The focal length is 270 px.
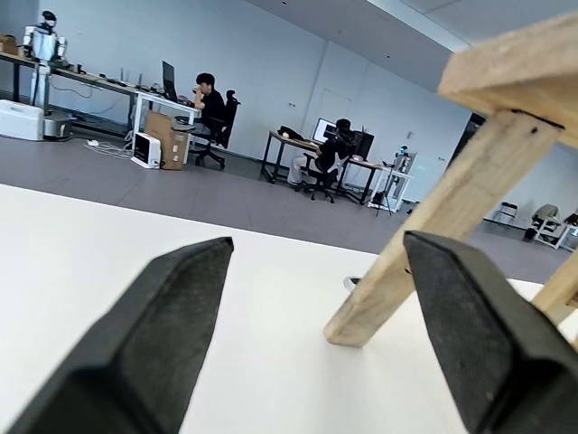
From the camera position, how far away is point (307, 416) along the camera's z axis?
0.583 feet

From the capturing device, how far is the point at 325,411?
7.29 inches

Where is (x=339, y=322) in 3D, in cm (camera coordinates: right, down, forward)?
(3.0, 8.0, 23.9)

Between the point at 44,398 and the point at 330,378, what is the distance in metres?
0.200

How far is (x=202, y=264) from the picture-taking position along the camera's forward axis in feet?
0.253

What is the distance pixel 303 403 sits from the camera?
0.607ft

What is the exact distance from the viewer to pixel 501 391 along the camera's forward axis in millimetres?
49

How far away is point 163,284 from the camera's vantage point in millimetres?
61

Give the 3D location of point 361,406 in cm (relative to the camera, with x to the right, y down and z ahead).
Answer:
(4.1, 12.7, 19.8)

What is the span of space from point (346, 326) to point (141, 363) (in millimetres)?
204

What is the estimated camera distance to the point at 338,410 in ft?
0.620

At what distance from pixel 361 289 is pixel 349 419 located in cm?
8.9

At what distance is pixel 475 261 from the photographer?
66 mm

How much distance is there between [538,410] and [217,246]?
0.275ft

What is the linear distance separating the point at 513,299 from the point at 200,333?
76 millimetres

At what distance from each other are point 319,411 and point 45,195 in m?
0.398

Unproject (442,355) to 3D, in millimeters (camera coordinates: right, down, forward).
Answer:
(37, 33, 74)

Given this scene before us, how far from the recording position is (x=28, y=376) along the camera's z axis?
0.499ft
